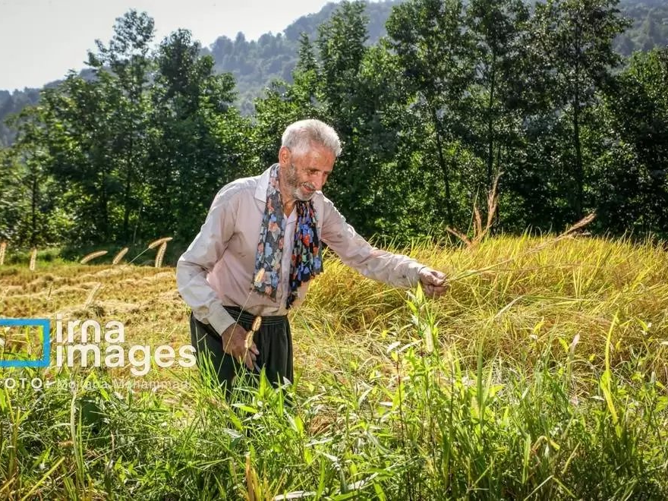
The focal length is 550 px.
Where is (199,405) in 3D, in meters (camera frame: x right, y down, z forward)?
(-0.44, 0.51, 1.81)

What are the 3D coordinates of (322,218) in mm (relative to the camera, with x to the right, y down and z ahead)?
(-59, -169, 2963)

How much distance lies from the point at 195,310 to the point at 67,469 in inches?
32.0

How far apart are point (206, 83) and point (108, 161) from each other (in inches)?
289

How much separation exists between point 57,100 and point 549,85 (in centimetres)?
2049

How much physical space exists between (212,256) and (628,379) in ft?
6.92

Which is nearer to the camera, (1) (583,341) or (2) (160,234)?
(1) (583,341)

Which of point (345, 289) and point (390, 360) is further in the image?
point (345, 289)

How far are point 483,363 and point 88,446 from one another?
2.33m

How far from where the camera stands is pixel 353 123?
20.2 m

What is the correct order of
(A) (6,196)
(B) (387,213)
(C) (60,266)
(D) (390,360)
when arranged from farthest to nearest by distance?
(B) (387,213) → (A) (6,196) → (C) (60,266) → (D) (390,360)

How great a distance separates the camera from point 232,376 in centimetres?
259

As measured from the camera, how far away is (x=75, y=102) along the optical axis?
22.3m

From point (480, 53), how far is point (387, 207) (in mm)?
8817

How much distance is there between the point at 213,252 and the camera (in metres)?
2.46

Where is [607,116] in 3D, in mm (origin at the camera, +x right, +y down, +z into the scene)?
(11468, -5614, 23093)

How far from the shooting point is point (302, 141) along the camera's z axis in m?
2.46

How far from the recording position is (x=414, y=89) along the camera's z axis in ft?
72.6

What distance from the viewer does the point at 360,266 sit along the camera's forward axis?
9.96 feet

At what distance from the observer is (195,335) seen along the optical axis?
2.66m

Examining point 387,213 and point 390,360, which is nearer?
point 390,360

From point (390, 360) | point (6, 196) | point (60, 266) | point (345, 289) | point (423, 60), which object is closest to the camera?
point (390, 360)

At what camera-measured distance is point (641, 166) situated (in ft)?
70.7
